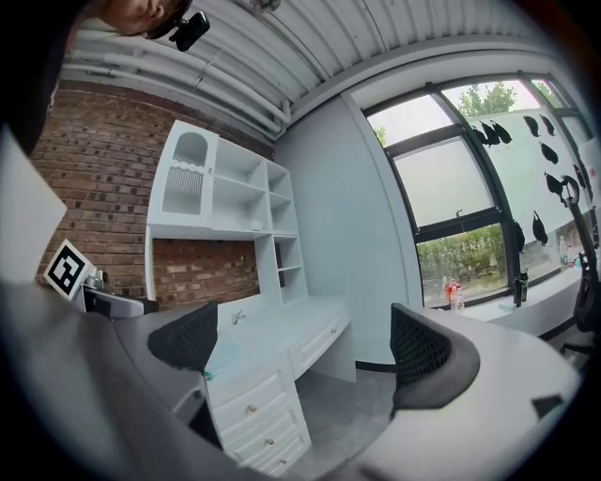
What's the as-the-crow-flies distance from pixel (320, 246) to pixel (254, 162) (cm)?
91.3 cm
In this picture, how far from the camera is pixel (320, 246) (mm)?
1218 mm
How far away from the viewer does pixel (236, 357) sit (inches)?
14.0 in
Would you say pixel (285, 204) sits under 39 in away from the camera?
nope
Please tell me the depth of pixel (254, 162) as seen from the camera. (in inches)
42.7 in
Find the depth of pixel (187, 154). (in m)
0.615 m
